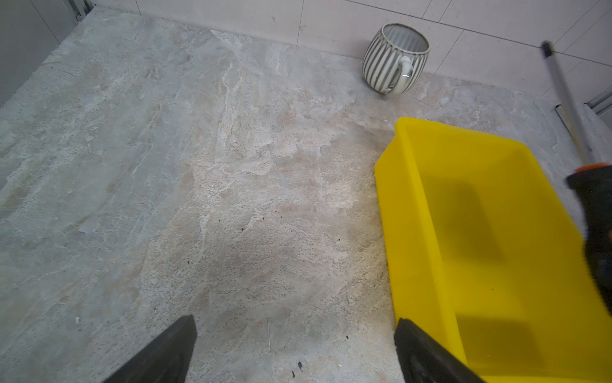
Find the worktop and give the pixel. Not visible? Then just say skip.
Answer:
232,165
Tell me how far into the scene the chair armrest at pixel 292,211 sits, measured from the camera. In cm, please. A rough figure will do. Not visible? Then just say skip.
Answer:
skip
